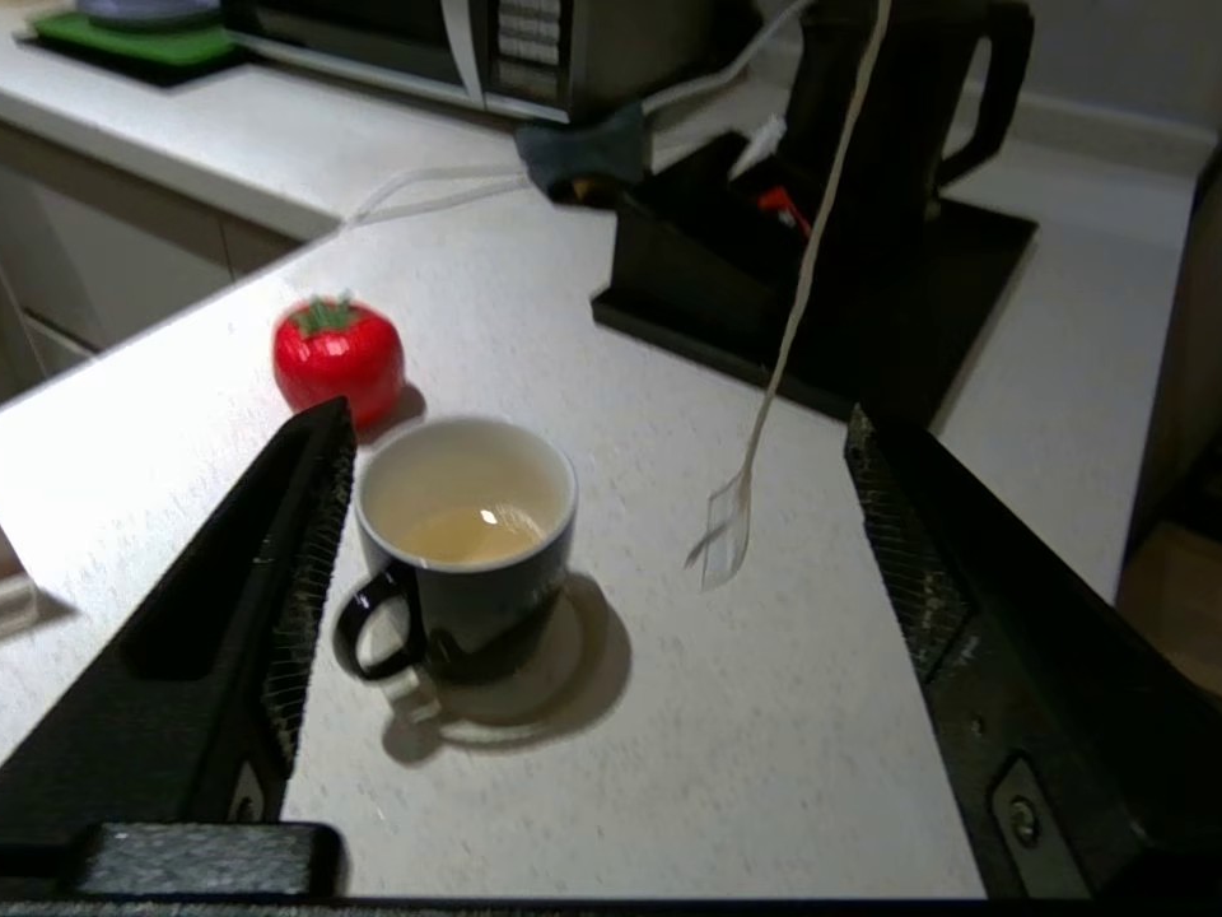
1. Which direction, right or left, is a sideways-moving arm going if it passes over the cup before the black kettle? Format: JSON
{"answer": "right"}
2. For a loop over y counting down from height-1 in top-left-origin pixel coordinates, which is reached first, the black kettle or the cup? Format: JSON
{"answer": "the cup"}
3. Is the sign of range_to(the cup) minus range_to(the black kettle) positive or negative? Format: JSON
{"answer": "negative"}
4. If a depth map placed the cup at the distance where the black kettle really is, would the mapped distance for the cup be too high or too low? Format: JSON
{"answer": "too high"}
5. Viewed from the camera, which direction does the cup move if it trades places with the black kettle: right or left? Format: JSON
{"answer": "right"}
